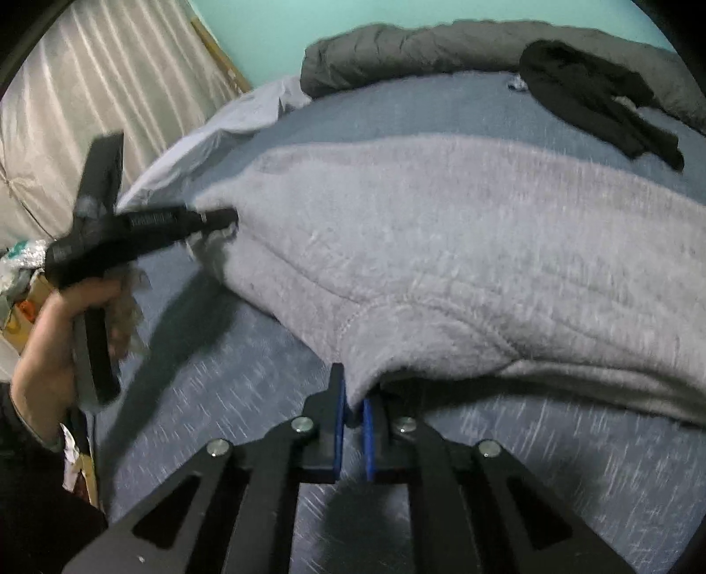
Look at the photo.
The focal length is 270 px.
What distance is point (340, 152) from the camera at?
Roughly 24.4 cm from the viewpoint.

Where along the depth axis is point (329, 370), counting from the camera?
15.1 cm or so.

For this image, determine the depth of point (504, 148).
Roughly 15.9 cm.

Tell me the distance between point (329, 370) and point (282, 336).
The distance is about 4.7 cm.

Q: distance between point (418, 156) and point (504, 148)?
Around 7.1 cm.

